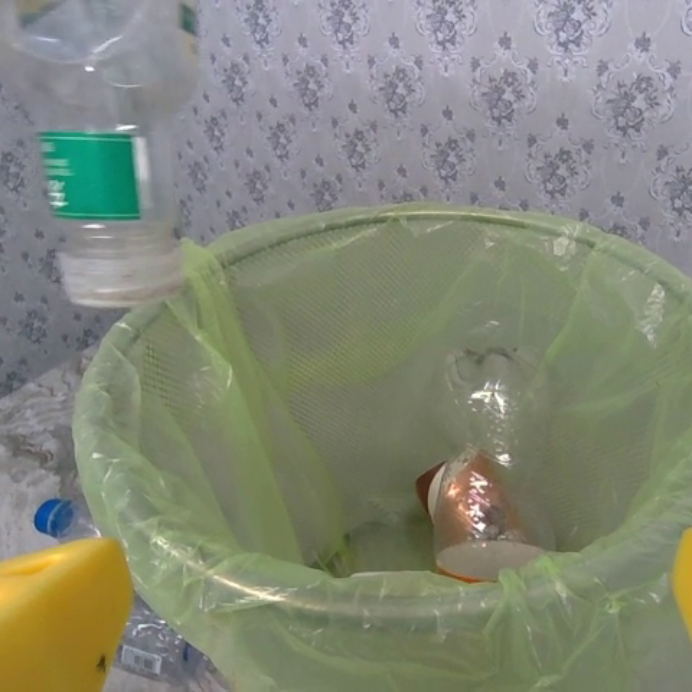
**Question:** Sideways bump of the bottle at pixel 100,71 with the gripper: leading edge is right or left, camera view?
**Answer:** left

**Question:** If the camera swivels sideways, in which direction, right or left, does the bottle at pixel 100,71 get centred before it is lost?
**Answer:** left

